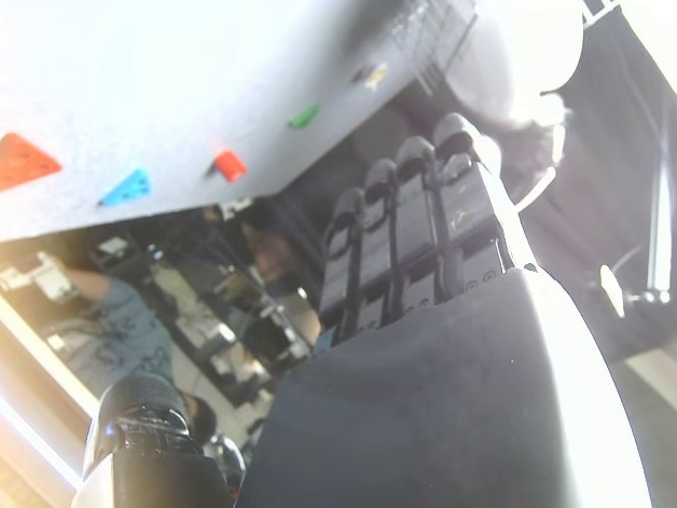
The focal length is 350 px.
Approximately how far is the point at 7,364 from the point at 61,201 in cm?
30.9

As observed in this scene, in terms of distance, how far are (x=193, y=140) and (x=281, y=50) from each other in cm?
13.1

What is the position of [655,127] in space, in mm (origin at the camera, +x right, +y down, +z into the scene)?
(522, -209, 547)

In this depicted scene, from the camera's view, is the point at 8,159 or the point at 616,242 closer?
the point at 8,159

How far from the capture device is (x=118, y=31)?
8.34 inches

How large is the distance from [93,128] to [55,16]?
0.330 feet

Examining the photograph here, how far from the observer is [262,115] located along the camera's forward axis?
451mm

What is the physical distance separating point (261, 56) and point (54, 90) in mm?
175

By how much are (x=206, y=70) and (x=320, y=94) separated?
0.817 ft

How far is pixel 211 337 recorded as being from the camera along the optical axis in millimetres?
2351

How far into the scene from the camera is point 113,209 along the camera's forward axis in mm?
404

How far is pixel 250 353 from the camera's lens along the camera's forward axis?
7.684 ft

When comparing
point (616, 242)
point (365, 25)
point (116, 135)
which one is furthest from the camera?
point (616, 242)

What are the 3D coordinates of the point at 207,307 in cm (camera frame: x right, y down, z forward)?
(-83.5, 34.8, 232.3)

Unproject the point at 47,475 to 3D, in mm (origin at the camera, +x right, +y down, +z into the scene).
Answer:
(-346, 263, 423)

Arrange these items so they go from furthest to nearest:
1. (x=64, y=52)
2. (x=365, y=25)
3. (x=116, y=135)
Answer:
1. (x=365, y=25)
2. (x=116, y=135)
3. (x=64, y=52)

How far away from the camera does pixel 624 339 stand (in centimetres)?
93.5

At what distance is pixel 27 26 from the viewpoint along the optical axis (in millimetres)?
174

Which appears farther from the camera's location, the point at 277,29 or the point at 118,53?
the point at 277,29

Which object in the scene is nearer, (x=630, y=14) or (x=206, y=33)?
(x=206, y=33)

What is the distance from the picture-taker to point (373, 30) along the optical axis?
454mm

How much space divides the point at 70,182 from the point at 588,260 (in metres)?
1.056

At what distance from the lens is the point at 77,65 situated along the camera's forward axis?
0.696 feet
